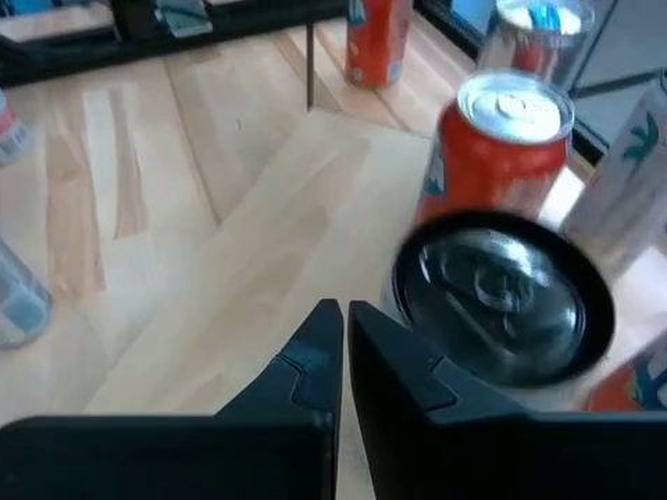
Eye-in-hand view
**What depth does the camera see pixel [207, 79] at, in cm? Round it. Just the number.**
52

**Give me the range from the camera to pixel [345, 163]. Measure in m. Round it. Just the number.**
0.37

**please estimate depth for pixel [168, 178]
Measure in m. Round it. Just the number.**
0.42

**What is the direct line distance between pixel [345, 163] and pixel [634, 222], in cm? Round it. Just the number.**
21

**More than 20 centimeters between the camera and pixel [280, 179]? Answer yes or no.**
yes

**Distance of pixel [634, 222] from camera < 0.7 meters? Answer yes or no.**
yes

